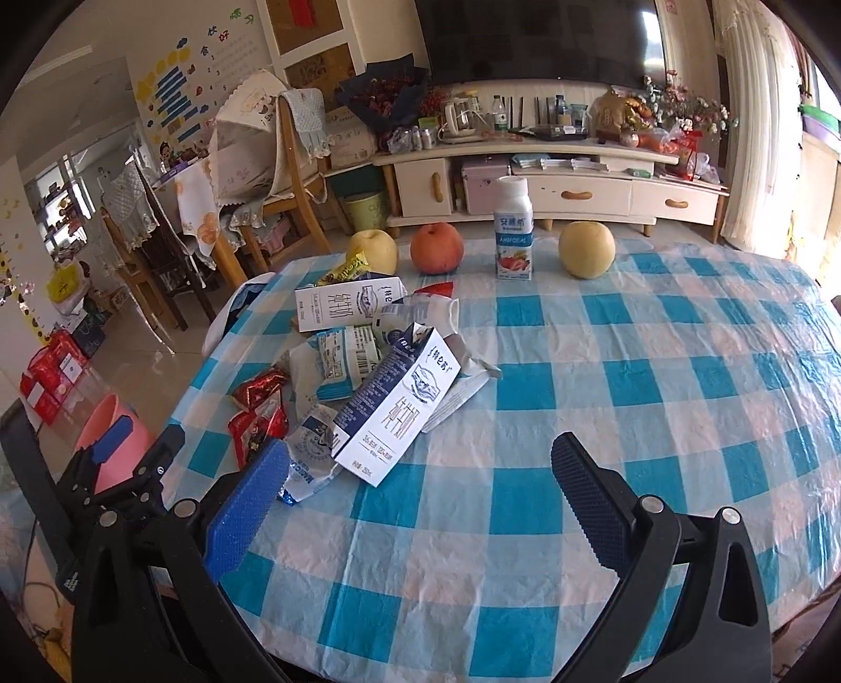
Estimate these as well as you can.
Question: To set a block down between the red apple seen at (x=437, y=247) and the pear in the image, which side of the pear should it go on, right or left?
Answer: Left

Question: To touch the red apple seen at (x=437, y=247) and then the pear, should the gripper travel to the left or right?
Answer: Right

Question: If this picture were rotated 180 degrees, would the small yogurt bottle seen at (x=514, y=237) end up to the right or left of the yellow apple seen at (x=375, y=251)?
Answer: Left

